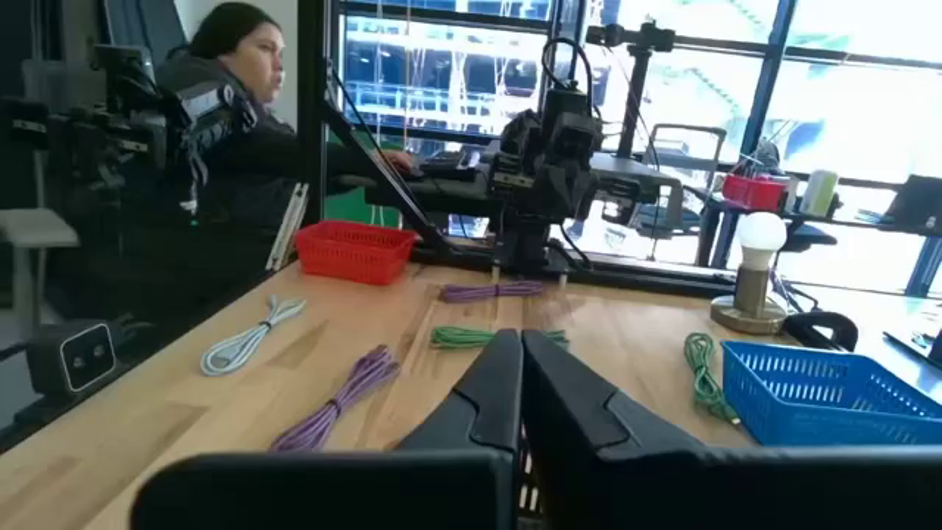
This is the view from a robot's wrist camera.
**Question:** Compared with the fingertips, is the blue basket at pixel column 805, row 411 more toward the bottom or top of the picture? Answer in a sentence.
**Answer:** The blue basket at pixel column 805, row 411 is closer to the bottom edge than the fingertips.

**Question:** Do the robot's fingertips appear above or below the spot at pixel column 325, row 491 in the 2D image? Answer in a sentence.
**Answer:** In the 2D image, the robot's fingertips are above the spot at pixel column 325, row 491.

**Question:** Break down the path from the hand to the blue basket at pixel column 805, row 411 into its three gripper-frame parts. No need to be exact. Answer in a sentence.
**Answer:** Move the gripper 25 cm to the right, 19 cm down and 22 cm forward.

